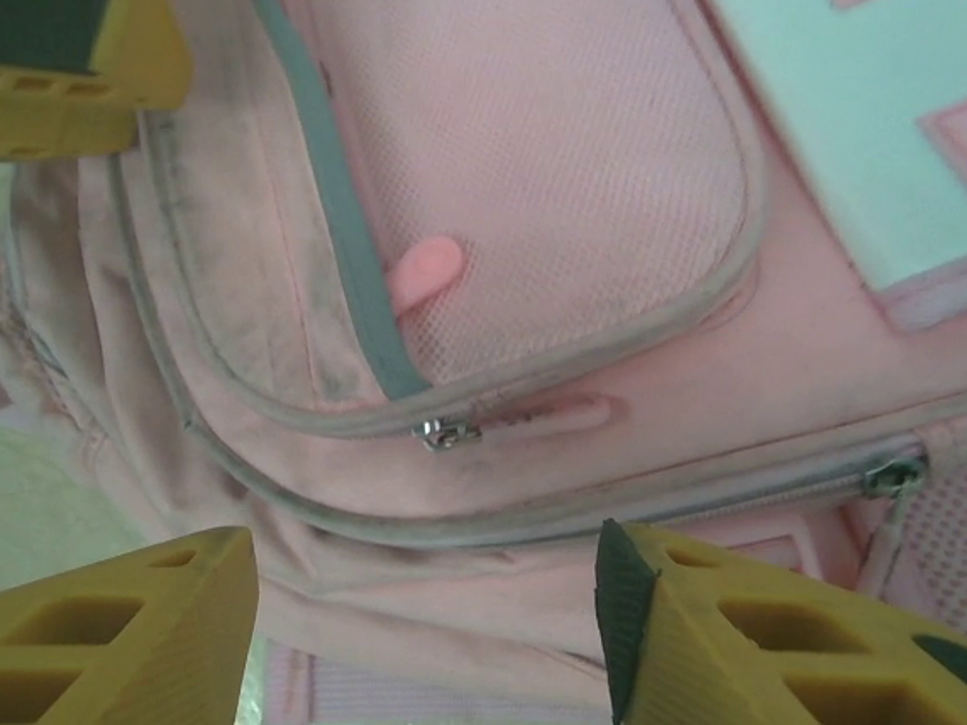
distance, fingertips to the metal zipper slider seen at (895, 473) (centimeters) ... 10.2
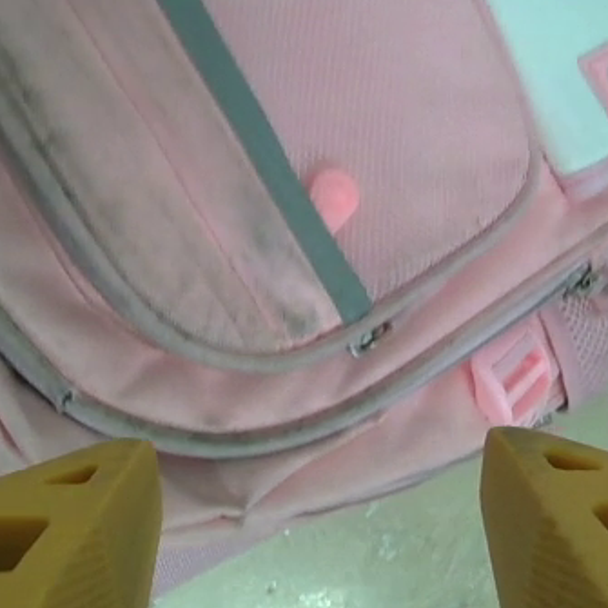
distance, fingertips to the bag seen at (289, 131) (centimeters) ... 10.8
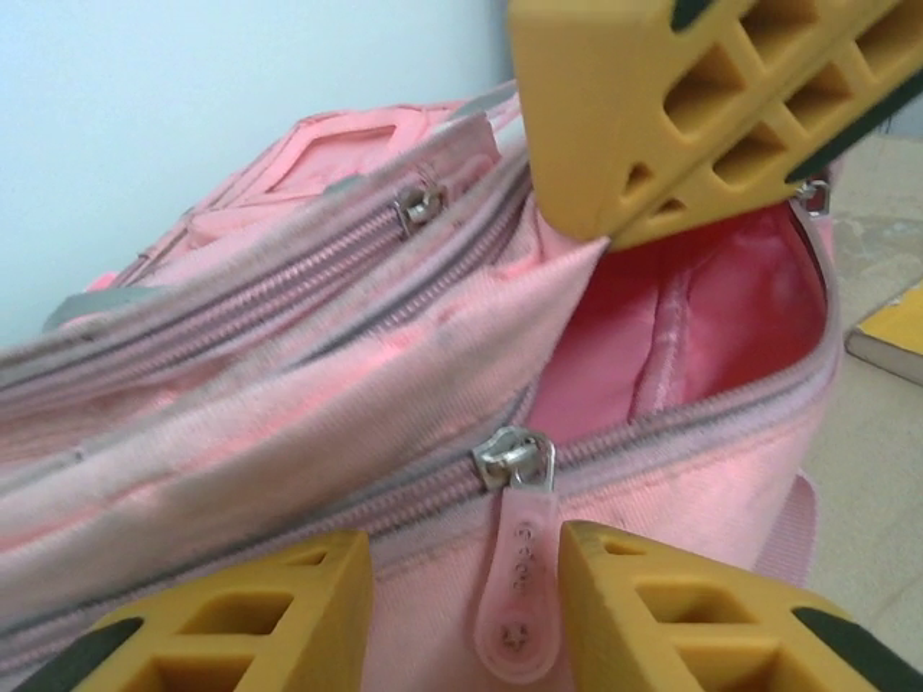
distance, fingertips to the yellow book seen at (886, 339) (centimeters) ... 24.0
